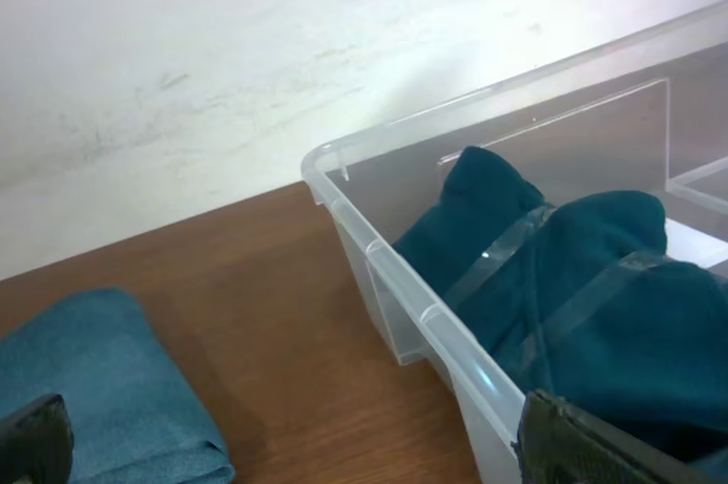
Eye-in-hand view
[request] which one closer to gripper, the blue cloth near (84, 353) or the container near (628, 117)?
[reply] blue cloth
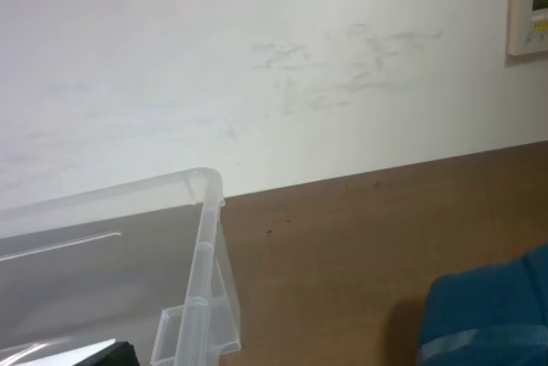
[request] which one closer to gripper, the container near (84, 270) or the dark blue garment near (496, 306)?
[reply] dark blue garment
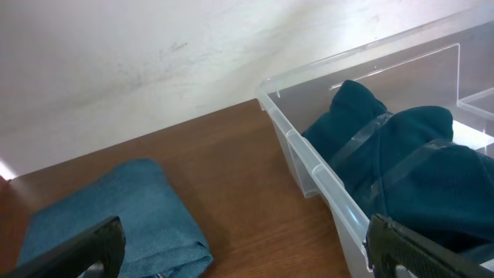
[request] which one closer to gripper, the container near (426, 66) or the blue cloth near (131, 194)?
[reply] blue cloth
